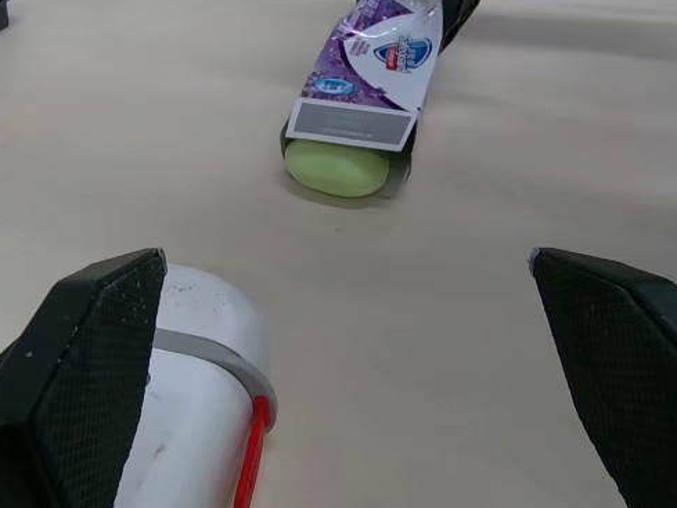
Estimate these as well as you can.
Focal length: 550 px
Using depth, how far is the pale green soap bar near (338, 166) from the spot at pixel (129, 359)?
about 7.3 inches
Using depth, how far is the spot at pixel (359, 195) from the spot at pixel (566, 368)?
about 6.9 inches
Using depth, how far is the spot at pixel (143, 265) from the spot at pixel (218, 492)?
about 3.0 inches
